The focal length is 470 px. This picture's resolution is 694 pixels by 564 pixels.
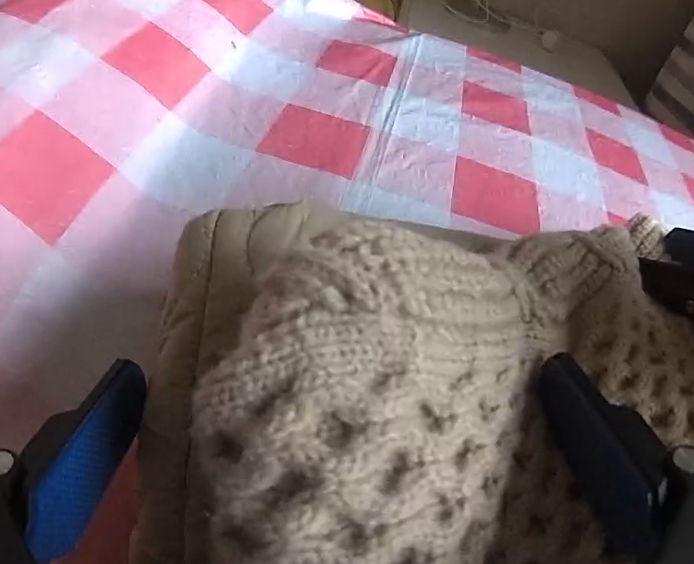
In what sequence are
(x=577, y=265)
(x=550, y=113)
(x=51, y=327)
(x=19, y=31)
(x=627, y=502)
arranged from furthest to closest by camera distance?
(x=550, y=113)
(x=19, y=31)
(x=51, y=327)
(x=577, y=265)
(x=627, y=502)

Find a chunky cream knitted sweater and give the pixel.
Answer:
(382,417)

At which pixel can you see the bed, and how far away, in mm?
(37, 110), 193 mm

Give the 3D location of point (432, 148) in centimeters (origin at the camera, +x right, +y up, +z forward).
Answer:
(5.5, 8.5, 29.3)

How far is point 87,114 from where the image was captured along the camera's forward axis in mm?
211

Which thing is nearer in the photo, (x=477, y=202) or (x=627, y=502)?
(x=627, y=502)

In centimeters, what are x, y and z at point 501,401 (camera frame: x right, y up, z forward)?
(3.4, -2.7, 9.9)

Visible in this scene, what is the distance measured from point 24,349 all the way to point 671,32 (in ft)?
4.478

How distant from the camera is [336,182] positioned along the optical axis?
255 millimetres

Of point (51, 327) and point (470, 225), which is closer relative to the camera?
point (51, 327)

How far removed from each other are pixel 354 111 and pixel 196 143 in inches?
4.27

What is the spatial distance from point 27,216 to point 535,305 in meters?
0.201

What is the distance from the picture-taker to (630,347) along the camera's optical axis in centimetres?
11.6

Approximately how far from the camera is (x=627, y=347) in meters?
0.116

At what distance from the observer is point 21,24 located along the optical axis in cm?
21.1

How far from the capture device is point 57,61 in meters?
0.211

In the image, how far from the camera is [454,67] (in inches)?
14.62

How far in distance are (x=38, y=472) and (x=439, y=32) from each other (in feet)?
2.978

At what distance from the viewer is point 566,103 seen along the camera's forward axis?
383 millimetres
